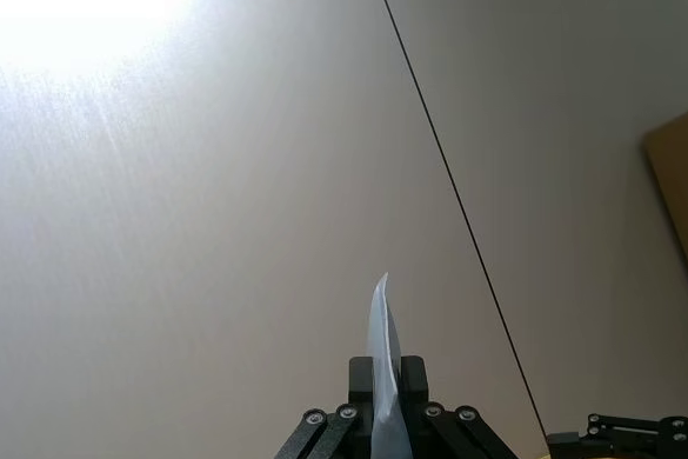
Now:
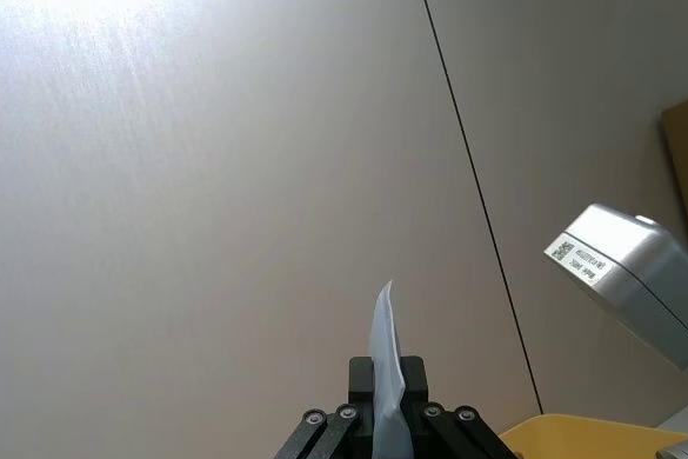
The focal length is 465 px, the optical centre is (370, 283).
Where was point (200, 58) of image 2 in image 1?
[179, 119]
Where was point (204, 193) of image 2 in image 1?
[188, 256]
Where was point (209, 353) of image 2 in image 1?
[202, 422]
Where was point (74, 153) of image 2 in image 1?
[52, 226]
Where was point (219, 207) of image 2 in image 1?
[205, 269]
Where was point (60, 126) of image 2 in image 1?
[37, 199]
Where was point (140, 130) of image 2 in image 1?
[120, 196]
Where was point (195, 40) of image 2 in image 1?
[173, 102]
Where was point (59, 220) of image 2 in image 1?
[38, 296]
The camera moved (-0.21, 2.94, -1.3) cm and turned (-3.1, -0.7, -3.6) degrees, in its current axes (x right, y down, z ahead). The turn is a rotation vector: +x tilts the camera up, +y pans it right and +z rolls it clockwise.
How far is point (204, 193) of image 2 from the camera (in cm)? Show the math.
Match in image 1: (188, 256)
Lens distortion: small
Corrected for the turn = (188, 256) rotated by (3.1, 0.7, 3.6) degrees = (196, 220)
Disparity in y = 220 - 193 = 27 px
Pixels from centre = 220 - 283 = -63 px
Depth = (focal length * move down - pixels from centre * move ahead) / disparity = (465 * 2.94 - (-63) * (-1.3)) / 27 = (1367.1 - 81.9) / 27 = 1285.2 / 27 = 47.6 cm
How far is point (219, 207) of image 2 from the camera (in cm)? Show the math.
Match in image 1: (205, 269)
Lens distortion: small
Corrected for the turn = (205, 269) rotated by (3.1, 0.7, 3.6) degrees = (213, 234)
Disparity in y = 234 - 207 = 27 px
Pixels from centre = 234 - 283 = -49 px
Depth = (focal length * move down - pixels from centre * move ahead) / disparity = (465 * 2.94 - (-49) * (-1.3)) / 27 = (1367.1 - 63.7) / 27 = 1303.4 / 27 = 48.3 cm
